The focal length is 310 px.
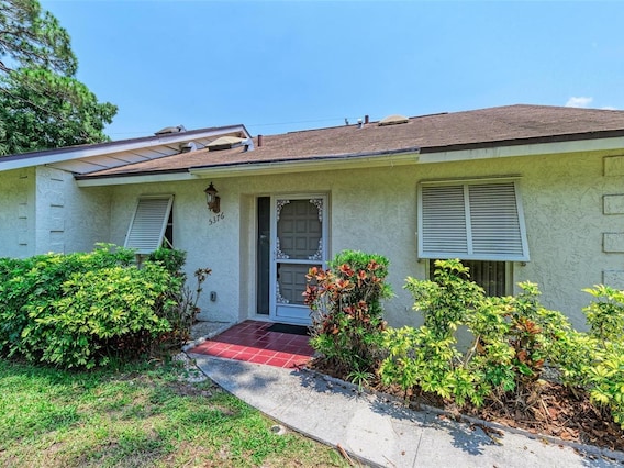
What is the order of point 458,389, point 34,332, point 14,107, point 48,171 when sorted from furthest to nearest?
point 14,107 > point 48,171 > point 34,332 > point 458,389

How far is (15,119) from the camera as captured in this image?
13.4 meters

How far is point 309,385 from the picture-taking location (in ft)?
12.5

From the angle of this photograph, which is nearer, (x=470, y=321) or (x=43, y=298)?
(x=470, y=321)

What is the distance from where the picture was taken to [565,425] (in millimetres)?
3018

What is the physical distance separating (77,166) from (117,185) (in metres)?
0.85

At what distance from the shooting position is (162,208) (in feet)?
21.9

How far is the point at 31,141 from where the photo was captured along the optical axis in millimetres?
13884

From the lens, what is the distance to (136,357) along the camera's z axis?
4336 millimetres

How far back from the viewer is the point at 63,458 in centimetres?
243

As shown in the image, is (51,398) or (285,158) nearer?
(51,398)

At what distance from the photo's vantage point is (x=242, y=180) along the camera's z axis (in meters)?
6.09

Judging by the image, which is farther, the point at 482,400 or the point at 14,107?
the point at 14,107

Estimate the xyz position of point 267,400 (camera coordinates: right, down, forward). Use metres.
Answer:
(-0.50, 1.86, 3.42)

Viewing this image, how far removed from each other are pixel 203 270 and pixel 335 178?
2964mm

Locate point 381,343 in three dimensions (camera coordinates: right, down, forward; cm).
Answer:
(84, 133, 378)

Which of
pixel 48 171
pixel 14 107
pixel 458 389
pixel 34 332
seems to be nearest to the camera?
pixel 458 389

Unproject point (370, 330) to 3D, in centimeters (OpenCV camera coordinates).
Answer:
(74, 121, 392)

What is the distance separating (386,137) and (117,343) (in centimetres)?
593

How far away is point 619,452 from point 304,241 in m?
4.70

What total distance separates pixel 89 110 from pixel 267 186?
1465cm

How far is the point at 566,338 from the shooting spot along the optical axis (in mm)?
3147

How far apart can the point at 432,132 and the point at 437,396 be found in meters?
4.81
